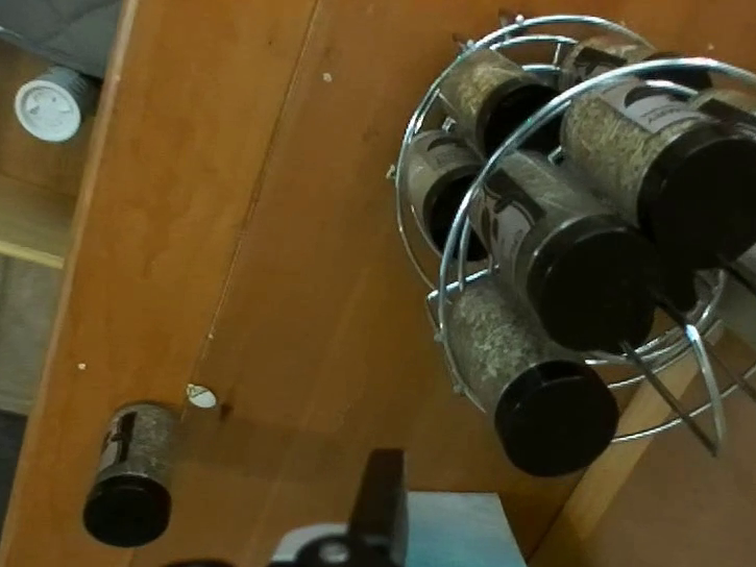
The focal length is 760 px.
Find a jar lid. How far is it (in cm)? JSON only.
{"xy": [557, 410], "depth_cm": 25.7}
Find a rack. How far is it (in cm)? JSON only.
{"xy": [525, 34], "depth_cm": 40.6}
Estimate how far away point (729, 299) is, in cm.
32.0
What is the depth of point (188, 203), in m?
0.415
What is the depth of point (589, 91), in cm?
28.4
